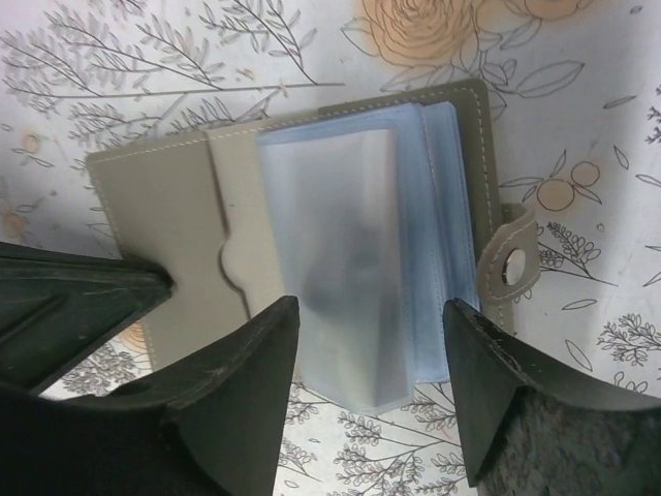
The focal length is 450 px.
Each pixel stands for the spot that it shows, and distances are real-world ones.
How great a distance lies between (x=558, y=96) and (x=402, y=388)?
10.9cm

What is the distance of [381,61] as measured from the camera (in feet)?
0.50

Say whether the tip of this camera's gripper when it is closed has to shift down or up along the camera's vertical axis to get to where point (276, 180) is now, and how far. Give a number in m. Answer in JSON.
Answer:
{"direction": "up", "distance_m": 0.043}

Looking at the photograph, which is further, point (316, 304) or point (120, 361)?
point (120, 361)

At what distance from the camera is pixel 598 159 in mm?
134

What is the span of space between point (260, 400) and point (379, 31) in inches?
4.79

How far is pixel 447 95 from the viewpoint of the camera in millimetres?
145

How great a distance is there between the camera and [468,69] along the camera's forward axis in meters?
0.14

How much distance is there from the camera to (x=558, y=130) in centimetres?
13.6

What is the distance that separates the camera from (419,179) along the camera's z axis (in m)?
0.14

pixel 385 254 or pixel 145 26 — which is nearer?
pixel 385 254

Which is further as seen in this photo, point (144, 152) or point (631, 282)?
point (144, 152)

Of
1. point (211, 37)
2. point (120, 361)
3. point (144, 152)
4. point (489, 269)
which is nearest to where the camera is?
point (489, 269)

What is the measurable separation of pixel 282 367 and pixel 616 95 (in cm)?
12.9

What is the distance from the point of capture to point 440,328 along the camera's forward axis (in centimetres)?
14.8

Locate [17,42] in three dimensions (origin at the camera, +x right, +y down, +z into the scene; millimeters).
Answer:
(-132, -87, 202)

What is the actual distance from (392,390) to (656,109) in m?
0.12

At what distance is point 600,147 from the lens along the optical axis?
13.3cm

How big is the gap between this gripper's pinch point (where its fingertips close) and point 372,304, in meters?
0.004

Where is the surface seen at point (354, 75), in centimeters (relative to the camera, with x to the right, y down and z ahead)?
(0.9, -6.0, 15.6)

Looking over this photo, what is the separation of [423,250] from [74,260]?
0.445 feet

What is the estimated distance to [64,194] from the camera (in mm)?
211

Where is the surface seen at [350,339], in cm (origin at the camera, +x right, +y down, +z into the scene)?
(0.7, 3.1, 15.1)

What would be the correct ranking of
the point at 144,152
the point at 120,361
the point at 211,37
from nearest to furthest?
the point at 211,37
the point at 144,152
the point at 120,361

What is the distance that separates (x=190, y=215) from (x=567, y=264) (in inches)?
5.73

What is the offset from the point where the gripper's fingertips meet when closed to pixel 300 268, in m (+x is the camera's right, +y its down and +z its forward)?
(-0.024, -0.013, 0.006)

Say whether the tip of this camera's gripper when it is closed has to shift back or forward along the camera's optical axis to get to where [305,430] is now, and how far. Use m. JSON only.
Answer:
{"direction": "forward", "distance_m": 0.044}
